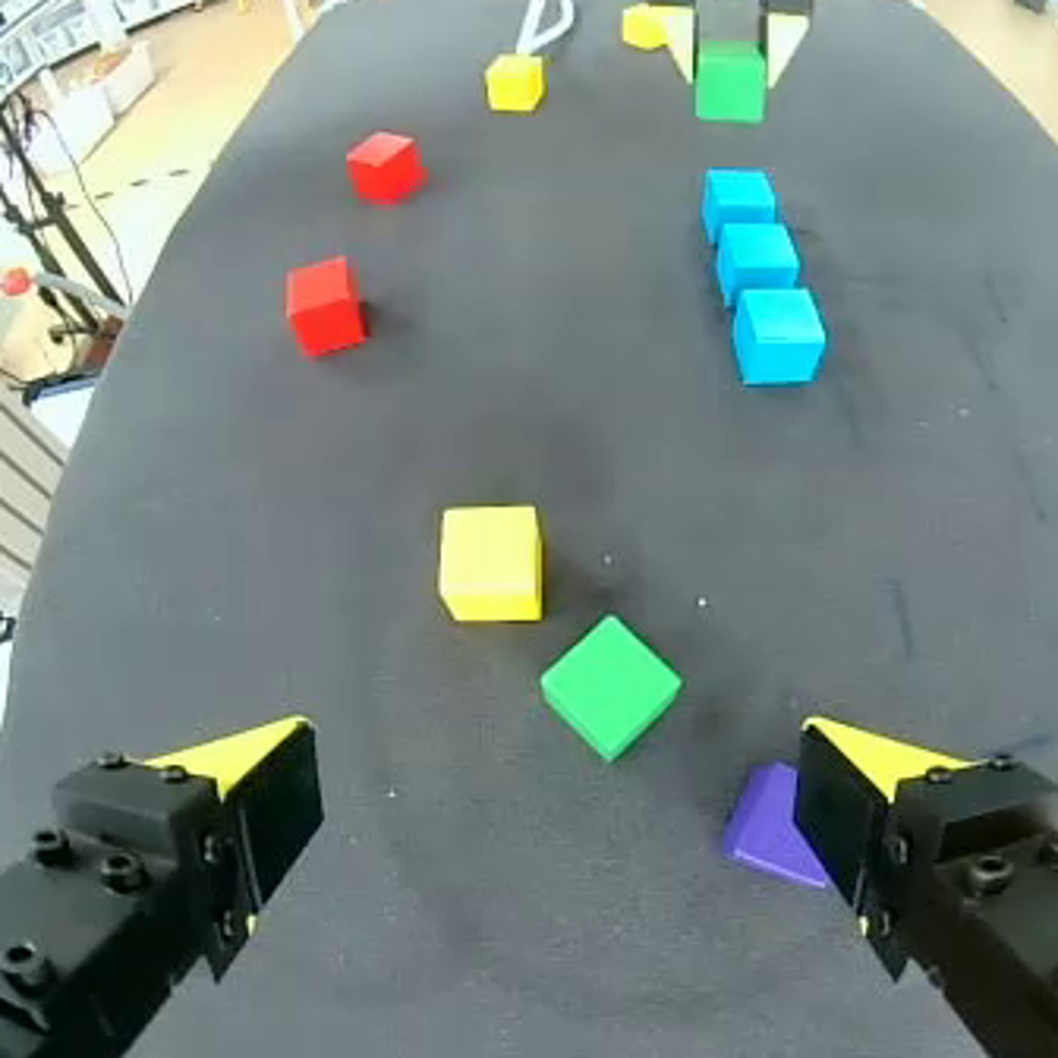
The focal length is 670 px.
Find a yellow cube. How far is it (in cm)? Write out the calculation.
Position in the image: (486, 543)
Edges: (442, 565), (540, 565)
Apparent span = 540 - 442 = 98 px
Physical span: about 3.1 cm
Distance = focal length * physical span / apparent span = 670 * 3.1 / 98 = 21.2 cm
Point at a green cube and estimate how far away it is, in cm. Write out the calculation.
Position in the image: (612, 691)
Edges: (573, 649), (651, 727)
Apparent span = sqrt((651 - 573)^2 + (727 - 649)^2) = 110 px
Physical span: about 3.2 cm
Distance = focal length * physical span / apparent span = 670 * 3.2 / 110 = 19.5 cm
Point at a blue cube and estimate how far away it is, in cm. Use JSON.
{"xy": [782, 338], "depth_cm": 25.0}
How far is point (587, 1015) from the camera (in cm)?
16.3
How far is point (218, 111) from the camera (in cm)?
199.0
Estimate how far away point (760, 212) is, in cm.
29.7
